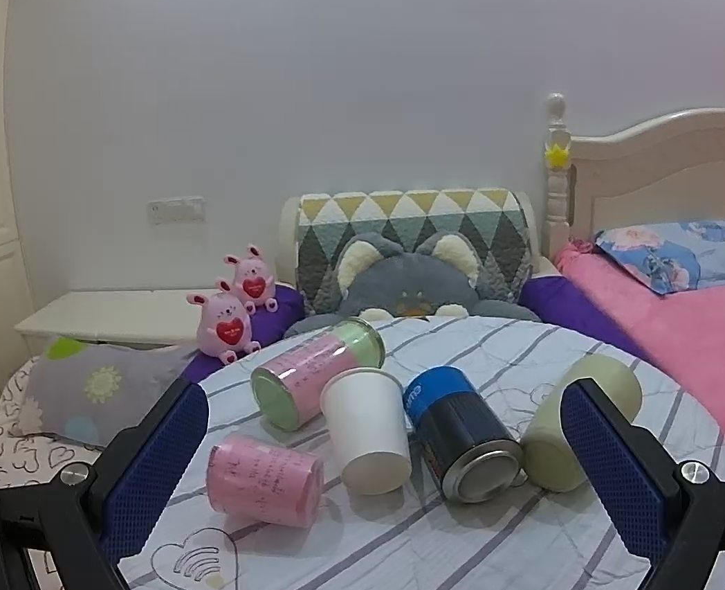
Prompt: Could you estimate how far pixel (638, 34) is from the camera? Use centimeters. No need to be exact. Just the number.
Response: 100

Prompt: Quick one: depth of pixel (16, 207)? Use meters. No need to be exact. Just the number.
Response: 1.43

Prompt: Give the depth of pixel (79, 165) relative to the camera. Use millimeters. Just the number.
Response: 1346

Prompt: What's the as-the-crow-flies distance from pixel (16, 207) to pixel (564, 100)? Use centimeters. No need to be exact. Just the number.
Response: 223

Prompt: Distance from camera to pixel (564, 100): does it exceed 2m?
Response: No

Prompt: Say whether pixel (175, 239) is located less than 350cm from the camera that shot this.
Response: Yes

